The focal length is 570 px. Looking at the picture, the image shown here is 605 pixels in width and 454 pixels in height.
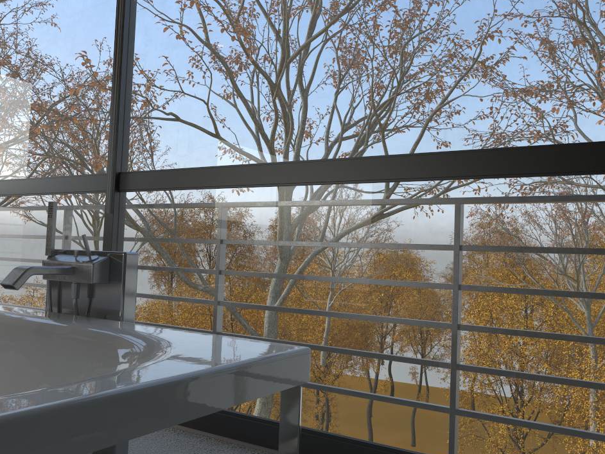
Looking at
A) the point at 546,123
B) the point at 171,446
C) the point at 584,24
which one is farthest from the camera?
the point at 584,24

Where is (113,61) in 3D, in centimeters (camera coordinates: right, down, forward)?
(-89, -79, 271)

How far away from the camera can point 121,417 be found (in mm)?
895

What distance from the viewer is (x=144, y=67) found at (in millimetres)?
4345

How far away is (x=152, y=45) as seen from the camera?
14.5 ft

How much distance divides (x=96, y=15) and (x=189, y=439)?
3.84m

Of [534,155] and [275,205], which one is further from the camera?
[275,205]

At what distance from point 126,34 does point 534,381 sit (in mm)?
49095

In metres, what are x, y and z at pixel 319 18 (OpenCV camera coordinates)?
(0.12, -1.42, 3.87)

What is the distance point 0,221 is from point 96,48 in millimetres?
1734

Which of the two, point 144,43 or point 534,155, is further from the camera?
point 144,43

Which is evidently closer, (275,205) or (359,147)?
(275,205)

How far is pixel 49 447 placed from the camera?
789 millimetres

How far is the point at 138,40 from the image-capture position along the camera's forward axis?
4.52 m

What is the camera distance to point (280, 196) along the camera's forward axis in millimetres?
14086

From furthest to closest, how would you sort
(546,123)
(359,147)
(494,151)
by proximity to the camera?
(359,147) → (546,123) → (494,151)

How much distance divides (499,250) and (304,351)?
3964 millimetres

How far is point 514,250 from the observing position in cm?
485

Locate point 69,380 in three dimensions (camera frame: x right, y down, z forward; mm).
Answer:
(-619, 408, 1519)

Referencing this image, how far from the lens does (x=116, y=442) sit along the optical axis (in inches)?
34.9

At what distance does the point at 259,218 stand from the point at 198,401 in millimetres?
2686

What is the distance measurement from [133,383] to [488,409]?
172ft

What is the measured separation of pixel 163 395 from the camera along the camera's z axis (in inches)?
38.2
